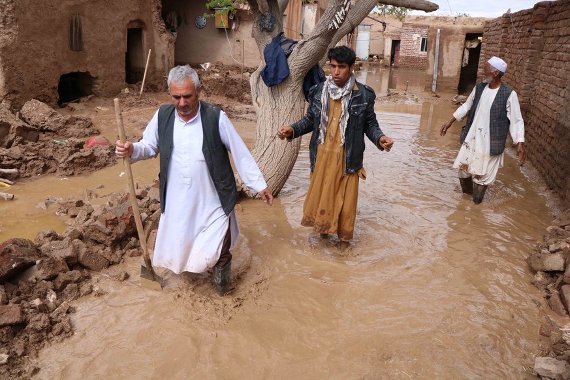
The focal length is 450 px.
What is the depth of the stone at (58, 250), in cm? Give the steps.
Edge pixels: (41, 251), (77, 251)
Physical span ≈ 31.6 cm
Span in pixels = 77 − 41 = 36 px
Depth = focal length × physical span / span in pixels = 450 × 31.6 / 36 = 395.0 cm
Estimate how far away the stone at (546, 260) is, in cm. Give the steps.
Edge pixels: (528, 262), (565, 261)
Physical span ≈ 34.3 cm
Span in pixels = √((565 − 528)² + (262 − 261)²) = 37 px
Depth = focal length × physical span / span in pixels = 450 × 34.3 / 37 = 417.2 cm
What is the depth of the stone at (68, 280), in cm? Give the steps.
Edge pixels: (53, 288), (81, 273)
Physical span ≈ 26.1 cm
Span in pixels = √((81 − 53)² + (288 − 273)²) = 32 px
Depth = focal length × physical span / span in pixels = 450 × 26.1 / 32 = 367.0 cm
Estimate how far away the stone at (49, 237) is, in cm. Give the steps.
Edge pixels: (34, 241), (58, 233)
Physical span ≈ 23.6 cm
Span in pixels = √((58 − 34)² + (241 − 233)²) = 25 px
Depth = focal length × physical span / span in pixels = 450 × 23.6 / 25 = 424.8 cm
